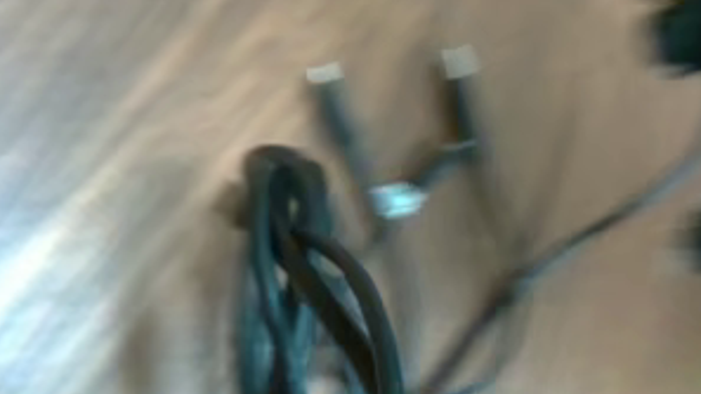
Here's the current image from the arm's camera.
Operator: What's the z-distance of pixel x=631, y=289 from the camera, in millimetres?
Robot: ~364 mm.
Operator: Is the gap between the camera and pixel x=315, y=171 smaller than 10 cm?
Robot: No.
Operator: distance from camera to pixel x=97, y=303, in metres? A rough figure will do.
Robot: ~0.24 m.
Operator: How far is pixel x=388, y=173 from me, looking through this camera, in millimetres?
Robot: ~306 mm.
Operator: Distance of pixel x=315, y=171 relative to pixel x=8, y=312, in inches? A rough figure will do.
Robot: ~4 in.
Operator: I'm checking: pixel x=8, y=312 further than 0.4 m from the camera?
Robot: No.
